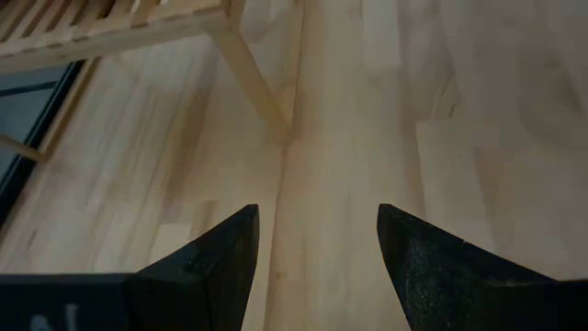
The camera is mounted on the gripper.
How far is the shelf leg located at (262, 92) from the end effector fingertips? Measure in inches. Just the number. 7.3
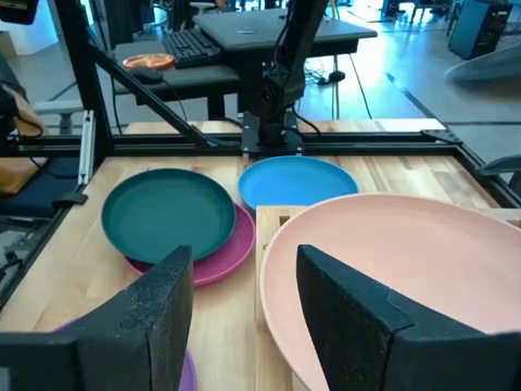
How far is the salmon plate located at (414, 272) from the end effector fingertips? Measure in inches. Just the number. 8.0
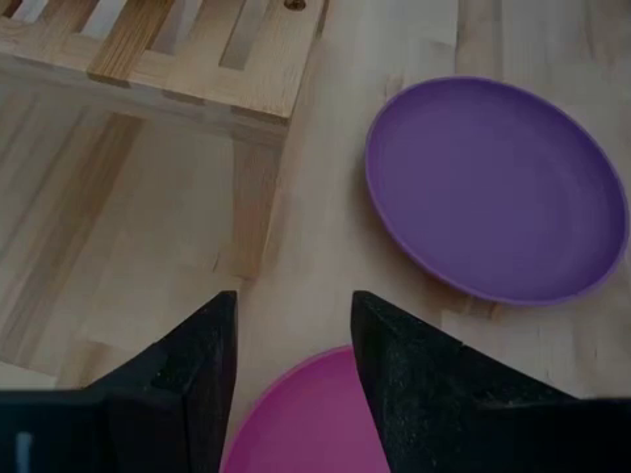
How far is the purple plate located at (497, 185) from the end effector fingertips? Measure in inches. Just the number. 11.7
